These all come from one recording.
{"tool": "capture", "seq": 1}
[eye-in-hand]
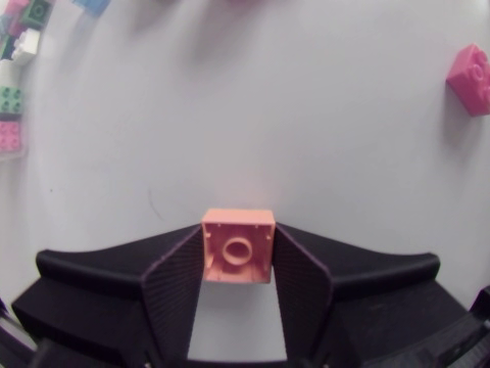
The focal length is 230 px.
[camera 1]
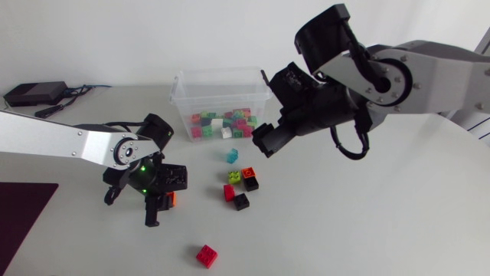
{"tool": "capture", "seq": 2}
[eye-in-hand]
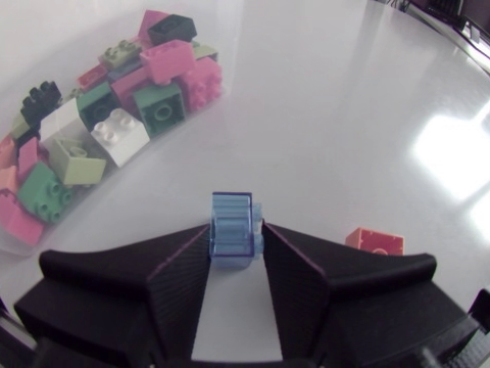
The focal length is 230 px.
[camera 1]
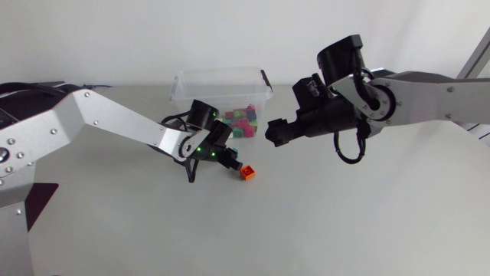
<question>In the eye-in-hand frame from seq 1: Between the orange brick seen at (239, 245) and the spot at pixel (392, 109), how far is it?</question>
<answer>That's roughly 10.3 centimetres.</answer>
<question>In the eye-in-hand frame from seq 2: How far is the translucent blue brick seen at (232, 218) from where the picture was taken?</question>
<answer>It's 10.3 centimetres away.</answer>
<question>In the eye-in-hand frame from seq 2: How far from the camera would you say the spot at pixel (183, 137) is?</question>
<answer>16.6 centimetres.</answer>
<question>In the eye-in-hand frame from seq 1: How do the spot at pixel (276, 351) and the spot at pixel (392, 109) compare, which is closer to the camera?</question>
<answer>The spot at pixel (392, 109) is the nearer one.</answer>
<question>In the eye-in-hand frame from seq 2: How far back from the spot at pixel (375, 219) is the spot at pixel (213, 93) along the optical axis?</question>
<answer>It's 3.8 centimetres deeper.</answer>
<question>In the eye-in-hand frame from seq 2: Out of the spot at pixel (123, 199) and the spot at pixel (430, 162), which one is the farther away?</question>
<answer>I'd go with the spot at pixel (430, 162).</answer>
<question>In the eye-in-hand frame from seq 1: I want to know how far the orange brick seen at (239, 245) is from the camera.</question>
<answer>Maybe 9.8 centimetres.</answer>
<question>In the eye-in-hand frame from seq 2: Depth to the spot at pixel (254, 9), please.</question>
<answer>I'd say 31.2 centimetres.</answer>
